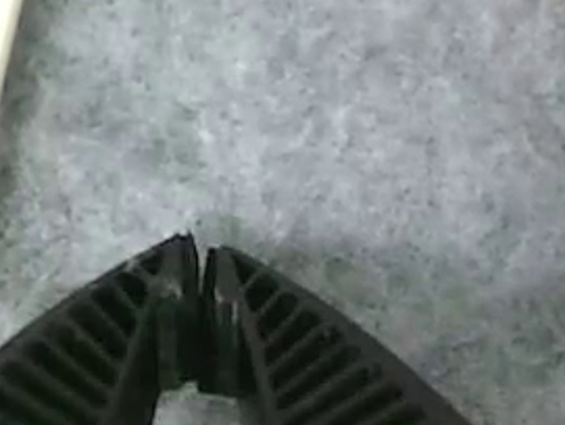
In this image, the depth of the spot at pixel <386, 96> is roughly 12.8 cm.
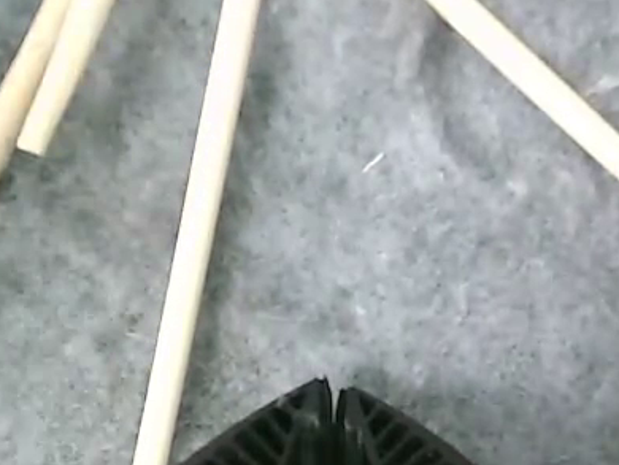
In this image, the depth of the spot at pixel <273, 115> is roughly 12.8 cm.
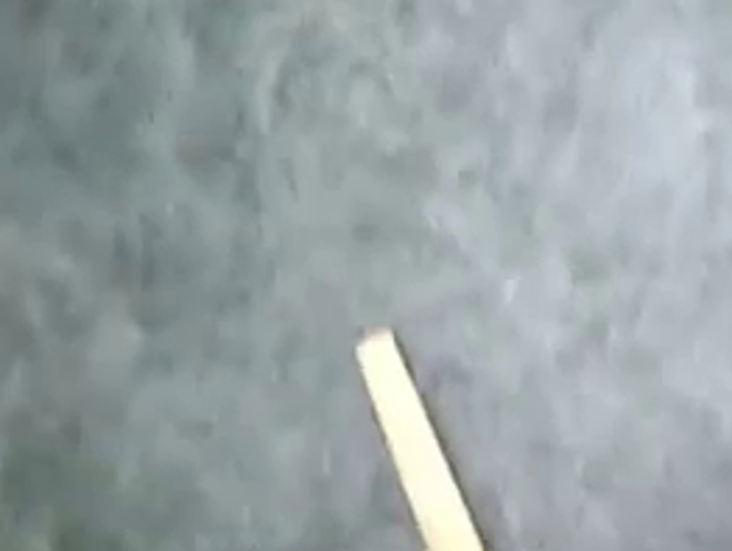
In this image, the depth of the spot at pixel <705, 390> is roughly 14.6 cm.
